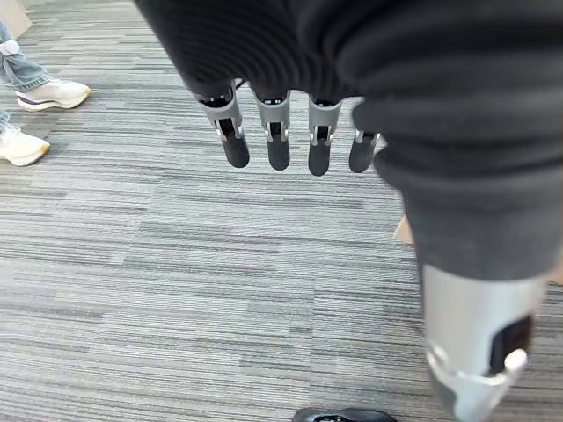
How far from the camera would you say the spot at pixel (167, 291) is? Measure in inches.
=> 21.6
When you look at this picture and think about how far things are from the camera, which would you say is nearer, the spot at pixel (65, 110) or the spot at pixel (190, 244)?
=> spot at pixel (190, 244)
Give the depth of the spot at pixel (193, 136) relative to the camera. Measure in inches.
=> 31.3
distance camera the spot at pixel (406, 104)
Measure in inches.
=> 2.1
From this vantage point, how far off is the spot at pixel (126, 125)? Measure in inches.
=> 32.7
How far off is the spot at pixel (62, 280) from whoever took this picture? Measure in inches.
=> 22.5
